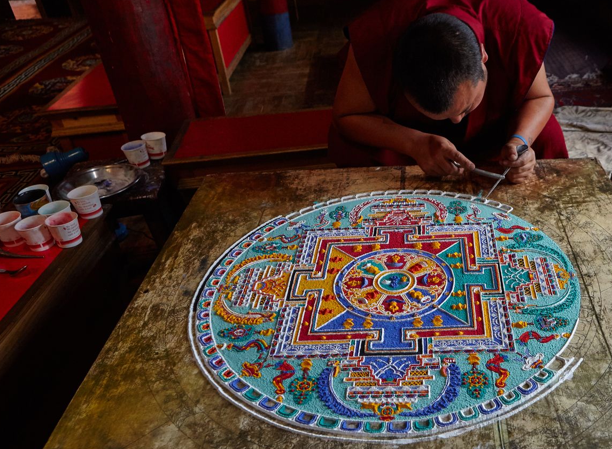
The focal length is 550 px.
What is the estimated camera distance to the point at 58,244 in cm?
189

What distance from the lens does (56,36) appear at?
7.47 meters

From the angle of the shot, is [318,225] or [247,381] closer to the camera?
[247,381]

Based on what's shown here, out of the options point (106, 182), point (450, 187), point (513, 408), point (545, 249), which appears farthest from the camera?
point (106, 182)

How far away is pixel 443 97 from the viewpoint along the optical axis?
1.44m

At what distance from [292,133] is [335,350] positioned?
1.73 m

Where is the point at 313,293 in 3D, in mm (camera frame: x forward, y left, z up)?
(1364, -19, -170)

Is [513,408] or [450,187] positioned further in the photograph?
[450,187]

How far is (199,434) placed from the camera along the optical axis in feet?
3.40

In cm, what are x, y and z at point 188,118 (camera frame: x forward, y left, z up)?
(303, 64, 58)

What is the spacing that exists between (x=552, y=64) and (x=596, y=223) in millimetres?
3542

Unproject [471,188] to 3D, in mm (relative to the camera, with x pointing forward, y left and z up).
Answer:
(1716, -515, 110)

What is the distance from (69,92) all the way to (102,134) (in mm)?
494

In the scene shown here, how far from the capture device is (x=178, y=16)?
2965 mm

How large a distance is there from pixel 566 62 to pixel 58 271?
4.30m

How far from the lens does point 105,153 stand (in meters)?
3.55

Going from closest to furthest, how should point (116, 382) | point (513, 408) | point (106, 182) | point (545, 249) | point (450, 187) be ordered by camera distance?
point (513, 408), point (116, 382), point (545, 249), point (450, 187), point (106, 182)

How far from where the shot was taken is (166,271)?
1508mm

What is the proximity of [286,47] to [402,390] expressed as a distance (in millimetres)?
5425

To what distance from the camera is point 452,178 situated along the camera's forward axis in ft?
5.85

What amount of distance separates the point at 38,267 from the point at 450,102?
1.36 meters

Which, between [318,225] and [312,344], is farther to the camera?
[318,225]

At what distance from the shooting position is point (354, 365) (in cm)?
114
